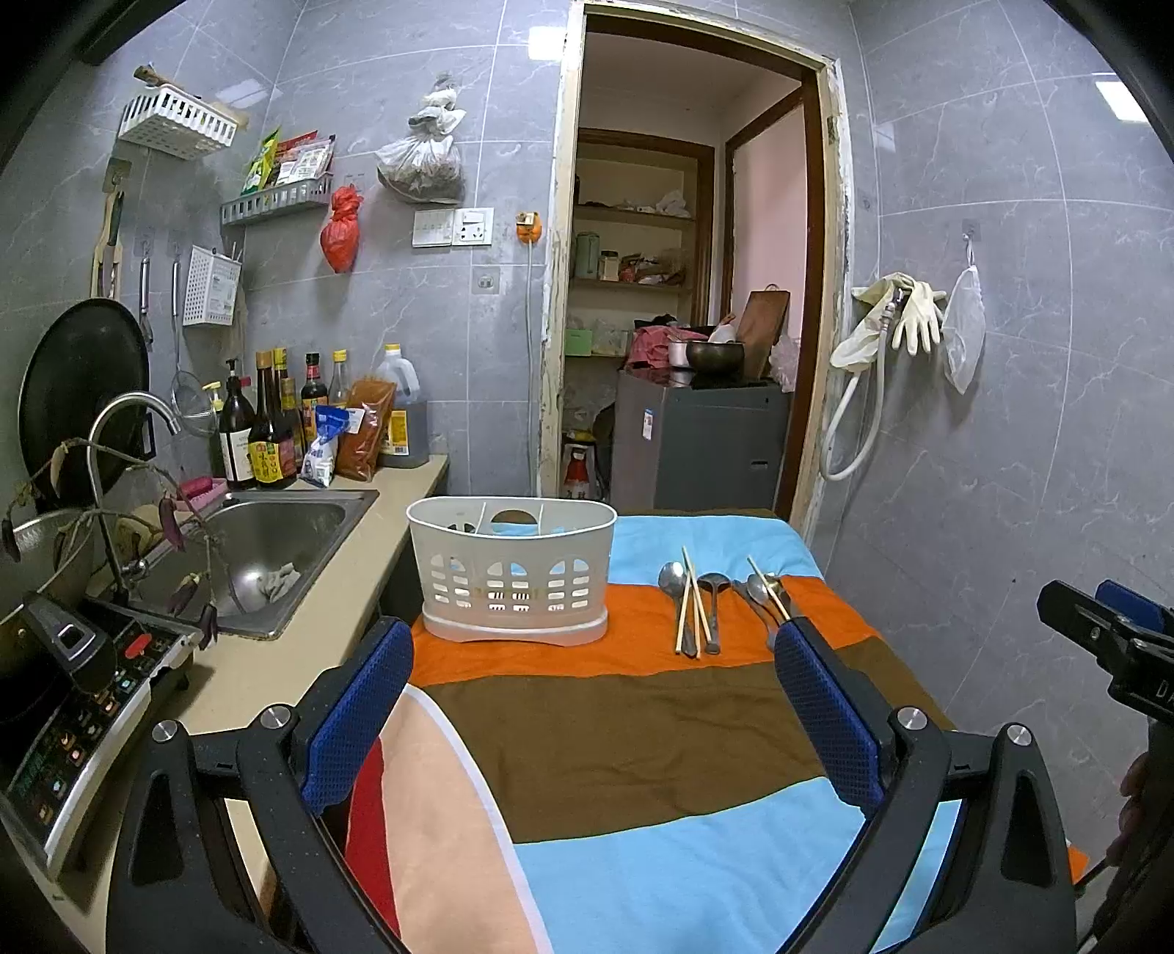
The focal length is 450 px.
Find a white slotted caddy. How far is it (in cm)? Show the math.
Position in the image: (512, 569)
Opposite edges: (417, 566), (608, 574)
Span in the image = sqrt((608 - 417)^2 + (574 - 566)^2) = 191 px
Physical span ≈ 17.8 cm
Distance from the camera = focal length * physical span / span in the image = 450 * 17.8 / 191 = 41.9 cm
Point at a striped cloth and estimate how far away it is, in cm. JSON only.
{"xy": [624, 742], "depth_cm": 31.0}
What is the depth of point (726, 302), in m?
1.98
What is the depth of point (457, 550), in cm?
37.5
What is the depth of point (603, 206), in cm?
192.8
